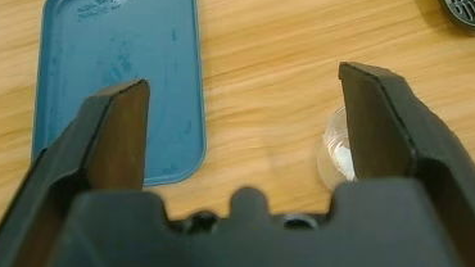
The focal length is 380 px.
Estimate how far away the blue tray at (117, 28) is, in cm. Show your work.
True size ≈ 17.1 cm
Edge pixels: (39, 77), (200, 77)
Size in pixels = 200 - 39 = 161 px
Depth = focal length × true size / size in pixels = 380 × 17.1 / 161 = 40.4 cm
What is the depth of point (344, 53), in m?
0.39
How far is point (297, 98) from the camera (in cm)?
37.7
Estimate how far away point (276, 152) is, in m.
0.36
